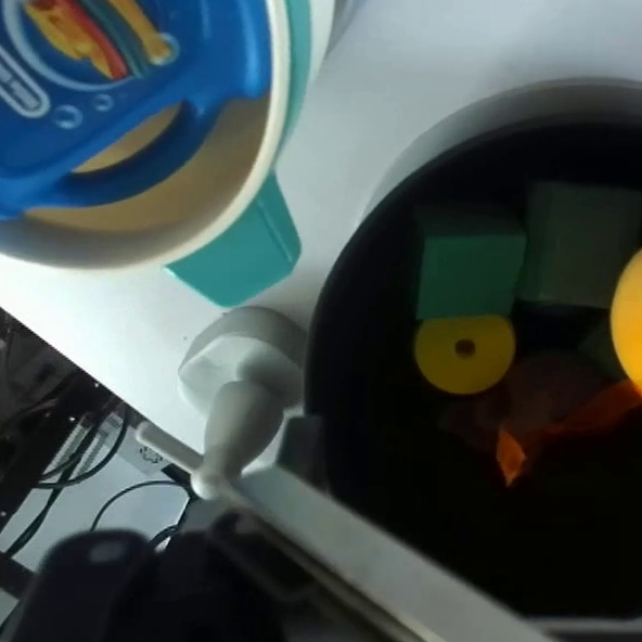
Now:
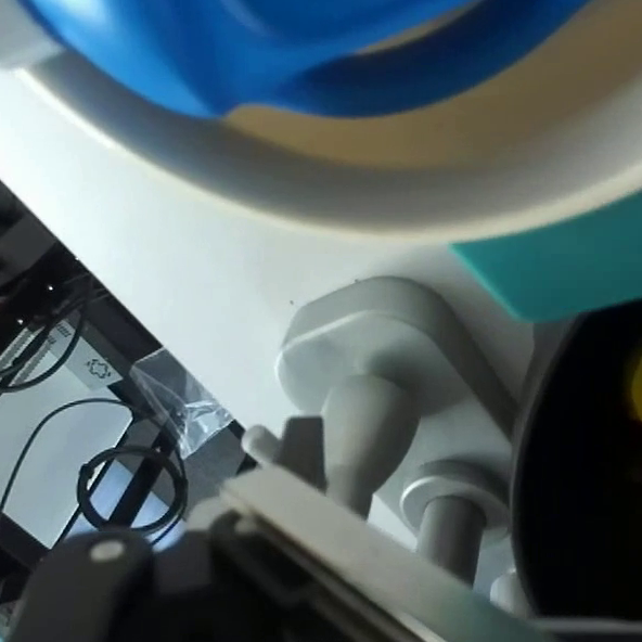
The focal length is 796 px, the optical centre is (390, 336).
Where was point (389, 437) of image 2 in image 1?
[257, 423]
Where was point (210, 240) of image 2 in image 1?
[116, 300]
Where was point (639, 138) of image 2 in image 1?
[232, 192]
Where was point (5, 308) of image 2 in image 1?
[58, 409]
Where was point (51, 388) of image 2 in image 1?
[108, 477]
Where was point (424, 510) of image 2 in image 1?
hidden
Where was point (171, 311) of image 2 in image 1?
[103, 359]
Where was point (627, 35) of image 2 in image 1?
[237, 134]
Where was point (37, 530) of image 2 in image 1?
hidden
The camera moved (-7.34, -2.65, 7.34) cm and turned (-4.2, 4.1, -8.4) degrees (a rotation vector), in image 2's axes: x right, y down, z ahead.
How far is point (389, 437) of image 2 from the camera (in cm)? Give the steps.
In image 1: (257, 423)
Lens distortion: small
Corrected for the turn = (257, 423) rotated by (4.2, -4.1, 8.4) degrees = (191, 341)
Disparity in x = 191 − 389 = -198 px
Pixels from centre = 191 − 390 = -199 px
Depth = (focal length × move right − pixels from centre × move ahead) ÷ disparity = (796 × (-7.34) − (-199) × 7.34) ÷ (-198) = (-5842.64 − (-1460.66)) ÷ (-198) = -4381.98 ÷ (-198) = 22.1 cm
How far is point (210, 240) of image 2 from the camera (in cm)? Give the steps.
In image 1: (116, 300)
Lens distortion: small
Corrected for the turn = (116, 300) rotated by (4.2, -4.1, 8.4) degrees = (61, 194)
Disparity in x = 61 − 210 = -149 px
Pixels from centre = 61 − 390 = -329 px
Depth = (focal length × move right − pixels from centre × move ahead) ÷ disparity = (796 × (-7.34) − (-329) × 7.34) ÷ (-149) = (-5842.64 − (-2414.86)) ÷ (-149) = -3427.78 ÷ (-149) = 23.0 cm
